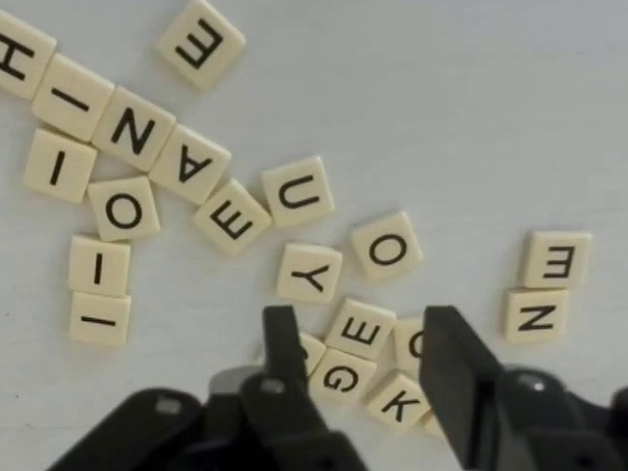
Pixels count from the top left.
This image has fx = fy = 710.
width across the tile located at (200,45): 2cm
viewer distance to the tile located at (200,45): 19cm
